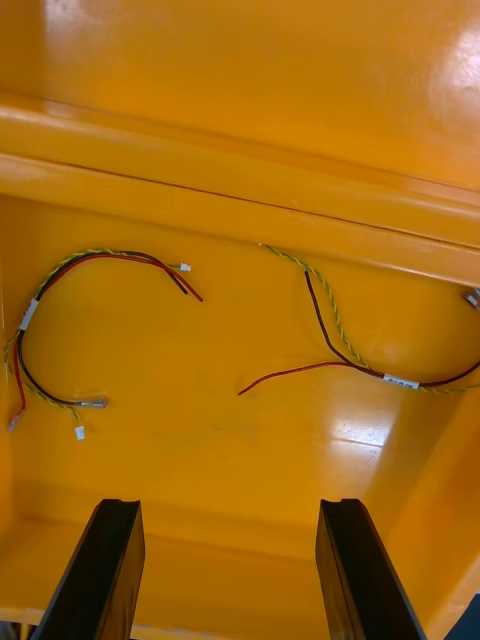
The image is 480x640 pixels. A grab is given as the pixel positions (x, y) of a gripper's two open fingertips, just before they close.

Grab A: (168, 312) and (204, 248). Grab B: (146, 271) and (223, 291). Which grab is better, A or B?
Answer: A

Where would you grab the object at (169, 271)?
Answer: [[162, 309], [206, 251]]

